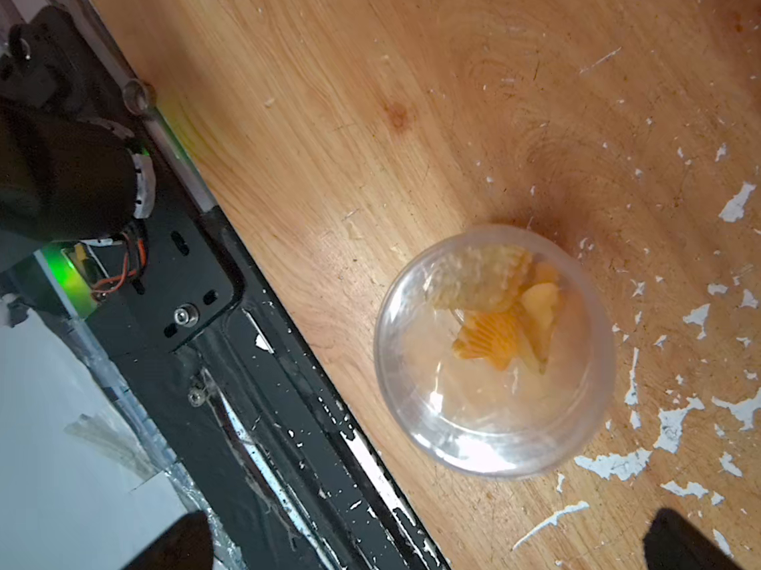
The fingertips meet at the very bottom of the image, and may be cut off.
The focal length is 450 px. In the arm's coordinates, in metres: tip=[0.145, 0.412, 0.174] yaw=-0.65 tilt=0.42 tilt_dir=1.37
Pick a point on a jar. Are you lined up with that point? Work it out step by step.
Jar: pixel (495, 351)
Spot straight below the gripper: (487, 351)
Error right in the image ≈ 0.011 m
Error up in the image ≈ 0.031 m
Image right, in the arm's axes = (cos(yaw), sin(yaw)) = (cos(-0.65), sin(-0.65)) = (0.796, -0.605)
Image up, in the arm's axes = (-sin(yaw), cos(yaw)) = (0.605, 0.796)
Move = error right × image right + error up × image up = 0.011 × (0.796, -0.605) + 0.031 × (0.605, 0.796) = (0.028, 0.018) m
Goal = tip + move = (0.145, 0.412) + (0.028, 0.018) = (0.173, 0.430) m
Distance to move = √(0.028² + 0.018²) = 0.033 m
Lined up (within 0.02 m)? 0.033 ≥ 0.02, so no
